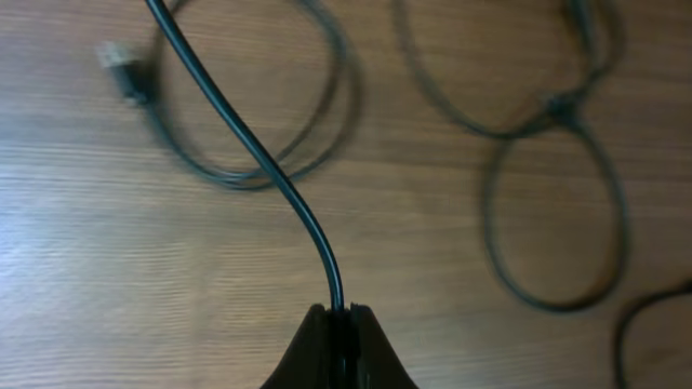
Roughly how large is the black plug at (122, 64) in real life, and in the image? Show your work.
True size: about 3.8 cm
Edge pixels: (107, 42), (147, 101)
Apparent size = sqrt((147 - 107)^2 + (101 - 42)^2) = 71 px
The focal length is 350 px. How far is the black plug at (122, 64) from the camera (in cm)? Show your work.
Depth = focal length * true size / apparent size = 350 * 3.8 / 71 = 18.7 cm
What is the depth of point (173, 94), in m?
0.190
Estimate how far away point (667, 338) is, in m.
0.242
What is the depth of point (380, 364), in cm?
6.3
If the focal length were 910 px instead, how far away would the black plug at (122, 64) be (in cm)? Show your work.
Depth = focal length * true size / apparent size = 910 * 3.8 / 71 = 48.7 cm
